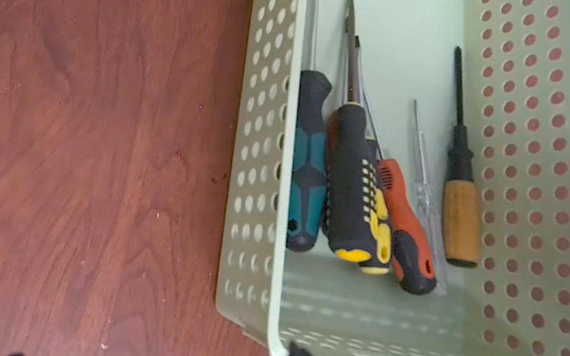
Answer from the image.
Comparing how far point (335, 65) and point (279, 134) are from the camera, the nearer is point (279, 134).
Measured from the camera, the closer of point (262, 11) and point (419, 144) is point (262, 11).
Of the two, point (448, 269) and point (303, 342), the farther is point (448, 269).
Judging by eye, point (338, 106) is 37.0 centimetres from the camera.
The vector from point (448, 269) to point (335, 65) has a length of 15.9 centimetres.
